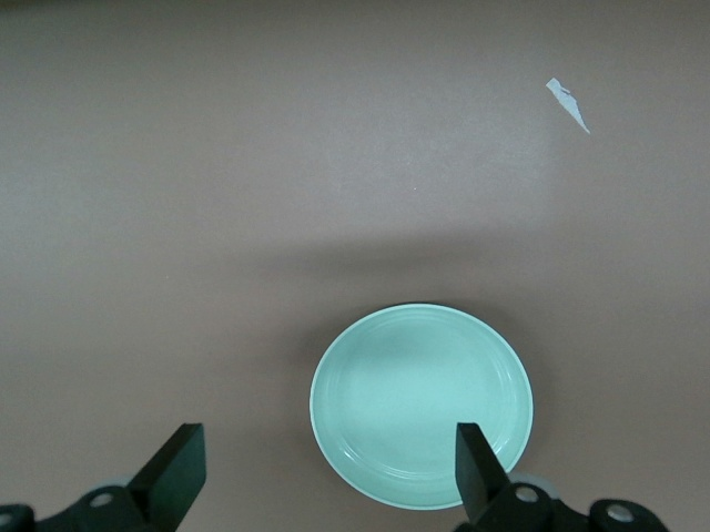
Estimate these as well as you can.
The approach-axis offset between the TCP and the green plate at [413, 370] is 0.23 metres.
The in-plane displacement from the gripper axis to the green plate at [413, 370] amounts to 0.06 metres right and 0.05 metres down.
